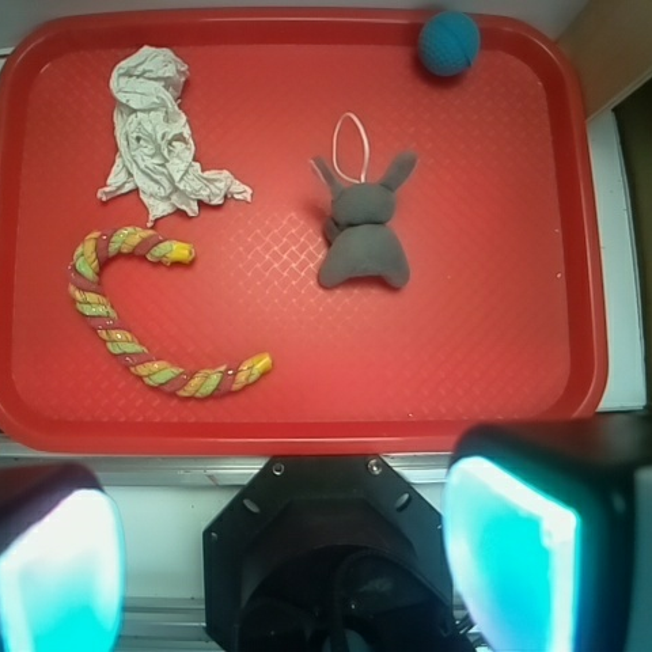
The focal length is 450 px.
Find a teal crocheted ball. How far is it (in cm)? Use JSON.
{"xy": [448, 41], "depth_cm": 28.6}
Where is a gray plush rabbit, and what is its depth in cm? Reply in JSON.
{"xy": [364, 231], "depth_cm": 26.9}
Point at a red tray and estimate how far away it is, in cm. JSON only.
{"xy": [514, 353], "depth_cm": 29.8}
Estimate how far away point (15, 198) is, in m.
0.30
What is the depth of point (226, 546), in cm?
28.0
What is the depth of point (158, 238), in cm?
28.8
